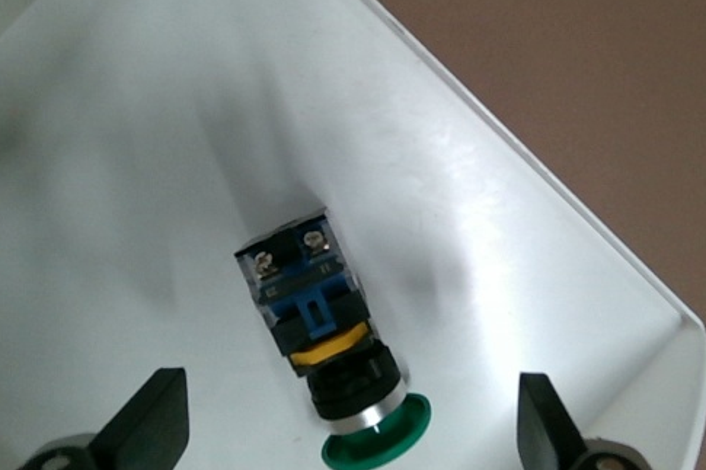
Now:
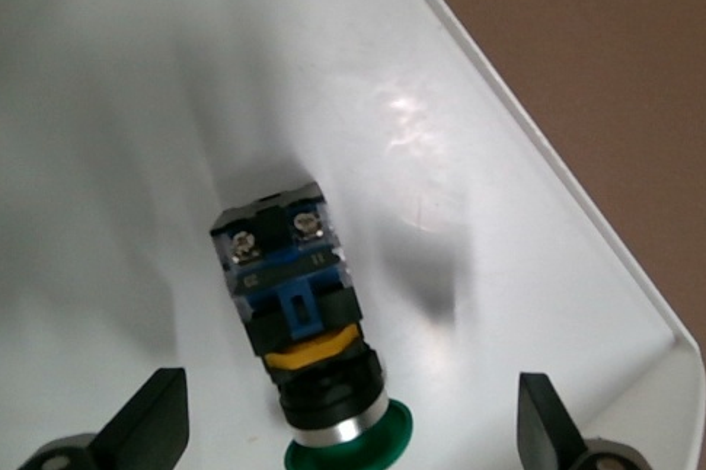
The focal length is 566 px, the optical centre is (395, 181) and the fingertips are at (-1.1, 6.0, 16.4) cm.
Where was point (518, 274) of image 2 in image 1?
[518, 270]
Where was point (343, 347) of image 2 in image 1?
[354, 342]
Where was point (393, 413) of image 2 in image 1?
[413, 403]
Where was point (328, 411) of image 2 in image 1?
[350, 400]
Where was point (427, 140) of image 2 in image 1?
[420, 160]
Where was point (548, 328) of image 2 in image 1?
[554, 319]
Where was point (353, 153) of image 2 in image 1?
[356, 178]
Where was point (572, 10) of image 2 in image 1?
[558, 27]
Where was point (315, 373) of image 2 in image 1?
[334, 367]
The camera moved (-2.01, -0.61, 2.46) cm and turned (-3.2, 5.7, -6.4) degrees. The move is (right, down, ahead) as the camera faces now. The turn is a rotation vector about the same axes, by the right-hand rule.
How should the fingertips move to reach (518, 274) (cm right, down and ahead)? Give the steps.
In image 1: (518, 270)
Lens distortion: small
With the camera's turn undone = (518, 270) rotated by (3.2, -5.7, 6.4) degrees = (451, 246)
Disparity in x = 451 - 518 = -67 px
Pixels from centre = 451 - 395 = 56 px
Depth = (focal length × move right - pixels from centre × move ahead) / disparity = (566 × (-2.01) - 56 × 2.46) / (-67) = (-1137.66 - 137.76) / (-67) = -1275.42 / (-67) = 19.0 cm
Right of the camera = (x - centre x) × depth / focal length = (518 - 395) × 19.0 / 566 = 4.1 cm
Down from the camera = (y - centre y) × depth / focal length = (274 - 181) × 19.0 / 566 = 3.1 cm
From the fingertips = (right, down, depth) - fingertips = (4.1, 3.1, 19.0) - (-1.1, 6.0, 16.4) = (5.2, -2.9, 2.6) cm
Between the fingers? no
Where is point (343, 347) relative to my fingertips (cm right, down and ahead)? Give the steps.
In image 1: (354, 342)
Lens distortion: small
With the camera's turn undone = (354, 342) rotated by (3.2, -5.7, 6.4) degrees = (282, 302)
Disparity in x = 282 - 343 = -61 px
Pixels from centre = 282 - 395 = -113 px
Depth = (focal length × move right - pixels from centre × move ahead) / disparity = (566 × (-2.01) - (-113) × 2.46) / (-61) = (-1137.66 - (-277.98)) / (-61) = -859.68 / (-61) = 14.1 cm
Right of the camera = (x - centre x) × depth / focal length = (343 - 395) × 14.1 / 566 = -1.3 cm
Down from the camera = (y - centre y) × depth / focal length = (347 - 181) × 14.1 / 566 = 4.1 cm
From the fingertips = (right, down, depth) - fingertips = (-1.3, 4.1, 14.1) - (-1.1, 6.0, 16.4) = (-0.2, -1.9, -2.3) cm
Between the fingers? no
